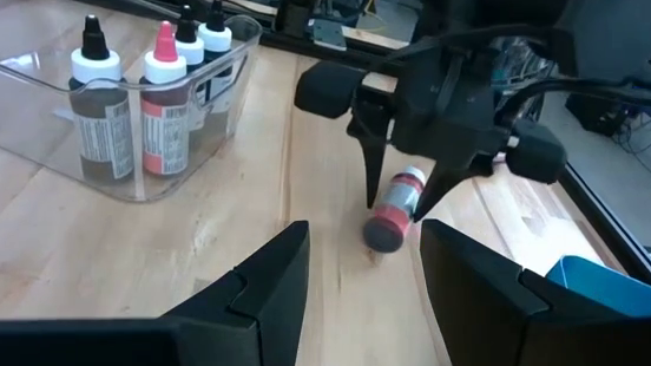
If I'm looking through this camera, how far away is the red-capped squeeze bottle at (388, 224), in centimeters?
Approximately 29.4 cm
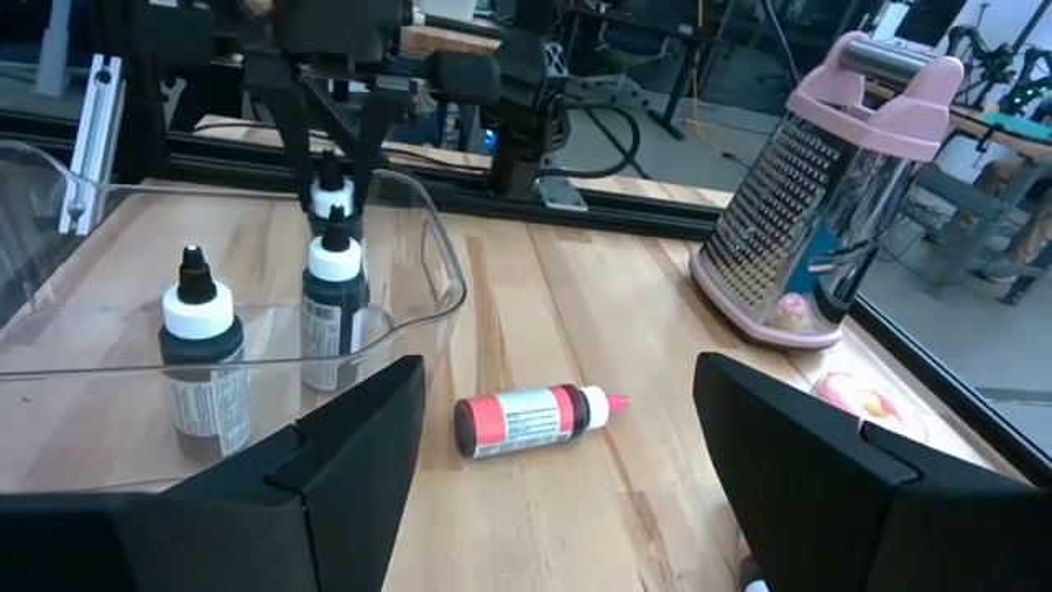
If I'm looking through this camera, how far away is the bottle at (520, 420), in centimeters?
Approximately 31.1 cm
